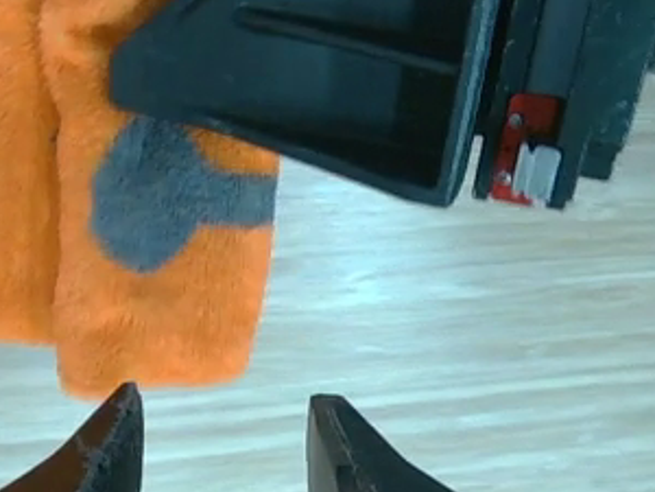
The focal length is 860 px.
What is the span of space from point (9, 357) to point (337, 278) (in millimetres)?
93

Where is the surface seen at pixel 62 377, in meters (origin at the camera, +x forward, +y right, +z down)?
(0.203, -0.065, 0.032)

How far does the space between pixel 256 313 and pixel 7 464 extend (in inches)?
3.34

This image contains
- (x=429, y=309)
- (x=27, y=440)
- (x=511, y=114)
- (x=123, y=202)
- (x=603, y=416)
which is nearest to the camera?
(x=511, y=114)

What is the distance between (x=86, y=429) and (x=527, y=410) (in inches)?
7.42

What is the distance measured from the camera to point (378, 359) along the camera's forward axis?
0.848 ft

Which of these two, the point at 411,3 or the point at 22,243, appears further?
the point at 22,243

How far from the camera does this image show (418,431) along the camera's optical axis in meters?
0.271

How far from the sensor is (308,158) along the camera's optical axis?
0.551ft

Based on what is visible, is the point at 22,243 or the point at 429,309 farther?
the point at 429,309

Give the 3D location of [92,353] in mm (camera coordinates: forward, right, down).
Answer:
(200, -56, 26)

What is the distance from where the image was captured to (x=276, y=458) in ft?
0.844

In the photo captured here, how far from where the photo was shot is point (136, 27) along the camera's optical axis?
0.179 meters

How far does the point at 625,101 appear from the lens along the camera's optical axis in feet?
0.442

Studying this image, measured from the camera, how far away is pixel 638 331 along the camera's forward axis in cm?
28.5

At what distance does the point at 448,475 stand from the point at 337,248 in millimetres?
91

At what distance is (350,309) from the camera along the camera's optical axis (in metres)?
0.250

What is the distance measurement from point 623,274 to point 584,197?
31 mm

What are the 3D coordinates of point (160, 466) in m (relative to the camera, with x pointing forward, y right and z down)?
(0.247, -0.049, 0.065)

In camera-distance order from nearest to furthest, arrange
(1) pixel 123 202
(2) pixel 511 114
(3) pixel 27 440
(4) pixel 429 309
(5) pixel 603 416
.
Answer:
(2) pixel 511 114
(1) pixel 123 202
(3) pixel 27 440
(4) pixel 429 309
(5) pixel 603 416

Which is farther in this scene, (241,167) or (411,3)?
(241,167)

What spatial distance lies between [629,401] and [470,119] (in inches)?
7.11

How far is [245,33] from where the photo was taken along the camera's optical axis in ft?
0.549
